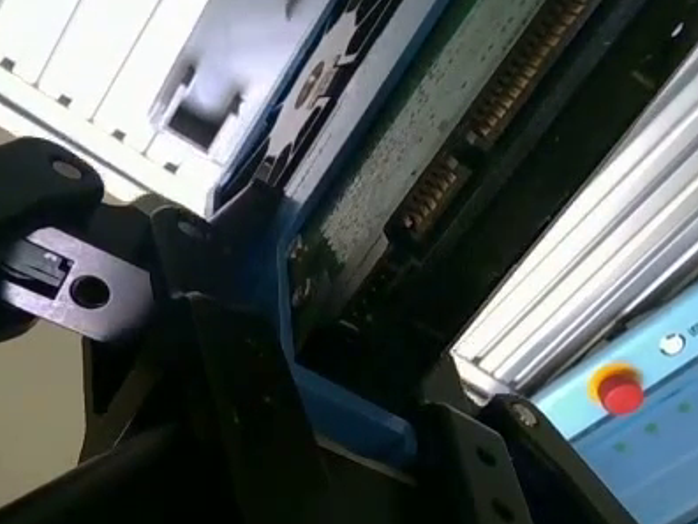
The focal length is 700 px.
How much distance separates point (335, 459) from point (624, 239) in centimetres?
47.2

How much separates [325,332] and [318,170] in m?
0.034

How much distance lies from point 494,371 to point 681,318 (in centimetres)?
13.8

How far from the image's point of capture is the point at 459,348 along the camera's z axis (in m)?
0.548

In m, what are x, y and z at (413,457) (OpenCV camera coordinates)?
(0.009, 0.028, 0.102)

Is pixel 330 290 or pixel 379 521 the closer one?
pixel 379 521

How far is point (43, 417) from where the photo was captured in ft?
4.965

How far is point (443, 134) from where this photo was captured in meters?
0.102

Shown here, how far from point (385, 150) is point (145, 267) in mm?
42

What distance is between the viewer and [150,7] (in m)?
0.414

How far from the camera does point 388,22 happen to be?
13.8 cm

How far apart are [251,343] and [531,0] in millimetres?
60

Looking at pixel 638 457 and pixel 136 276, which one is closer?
pixel 136 276

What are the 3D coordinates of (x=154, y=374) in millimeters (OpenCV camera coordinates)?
(-26, 15, 89)

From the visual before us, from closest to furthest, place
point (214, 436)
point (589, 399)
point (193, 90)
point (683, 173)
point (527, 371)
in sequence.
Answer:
point (214, 436)
point (193, 90)
point (683, 173)
point (589, 399)
point (527, 371)

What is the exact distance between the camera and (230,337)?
87 mm

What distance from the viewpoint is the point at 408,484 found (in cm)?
9.6

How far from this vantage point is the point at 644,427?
1.831 ft

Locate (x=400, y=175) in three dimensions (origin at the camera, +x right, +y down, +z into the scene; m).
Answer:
(0.008, -0.013, 0.107)

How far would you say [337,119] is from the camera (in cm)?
13.1

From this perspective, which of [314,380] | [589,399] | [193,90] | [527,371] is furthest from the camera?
[527,371]

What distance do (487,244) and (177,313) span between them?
4.6 cm

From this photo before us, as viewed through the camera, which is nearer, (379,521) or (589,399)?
(379,521)
